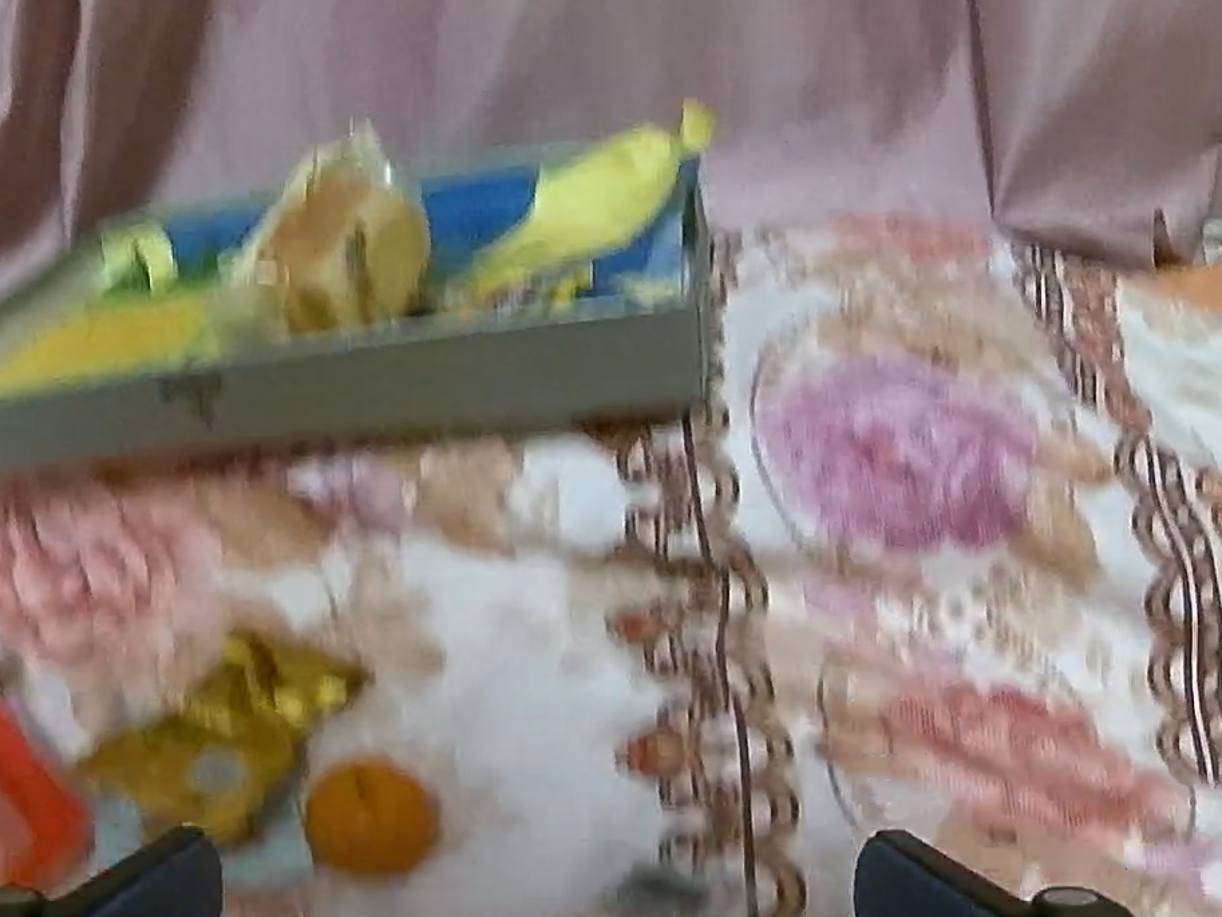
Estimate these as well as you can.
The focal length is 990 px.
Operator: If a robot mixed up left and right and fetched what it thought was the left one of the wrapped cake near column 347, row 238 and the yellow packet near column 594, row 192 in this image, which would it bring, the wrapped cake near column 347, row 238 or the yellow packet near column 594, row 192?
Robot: the yellow packet
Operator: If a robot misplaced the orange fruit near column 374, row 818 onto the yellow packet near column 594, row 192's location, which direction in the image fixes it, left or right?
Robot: left
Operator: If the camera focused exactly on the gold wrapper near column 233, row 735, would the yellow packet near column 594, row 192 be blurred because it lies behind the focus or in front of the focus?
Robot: behind the focus
